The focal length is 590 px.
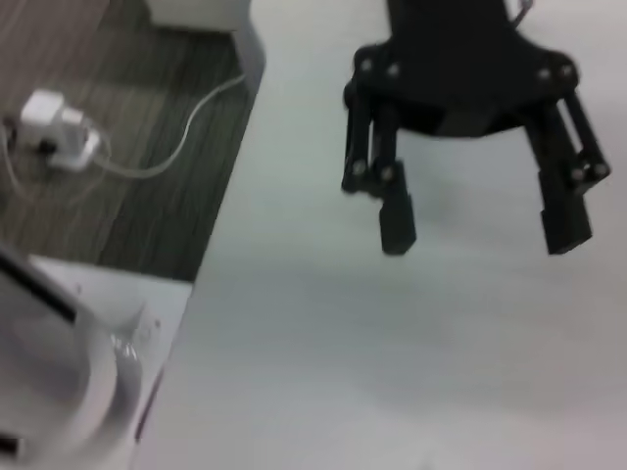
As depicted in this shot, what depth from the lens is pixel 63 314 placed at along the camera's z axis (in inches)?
26.70

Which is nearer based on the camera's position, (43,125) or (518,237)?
(518,237)

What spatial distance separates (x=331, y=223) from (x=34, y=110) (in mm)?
1116

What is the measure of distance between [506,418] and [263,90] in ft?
0.79

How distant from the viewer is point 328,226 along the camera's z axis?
0.33m

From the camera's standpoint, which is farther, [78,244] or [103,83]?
[103,83]

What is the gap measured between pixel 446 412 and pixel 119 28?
1.40 meters

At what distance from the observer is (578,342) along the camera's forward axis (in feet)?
0.96

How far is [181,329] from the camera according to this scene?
0.31 metres

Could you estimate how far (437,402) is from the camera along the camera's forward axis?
0.930 feet

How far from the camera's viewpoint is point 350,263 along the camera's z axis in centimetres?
32.0

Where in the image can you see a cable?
(177, 147)

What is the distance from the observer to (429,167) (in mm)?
346

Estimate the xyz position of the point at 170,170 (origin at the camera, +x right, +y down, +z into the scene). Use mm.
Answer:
(-311, -137, 1237)

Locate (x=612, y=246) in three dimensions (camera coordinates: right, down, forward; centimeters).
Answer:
(15.4, 0.5, 31.5)

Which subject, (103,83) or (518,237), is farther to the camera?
(103,83)

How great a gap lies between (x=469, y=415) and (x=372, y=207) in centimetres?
12.2

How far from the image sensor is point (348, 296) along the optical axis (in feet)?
1.02
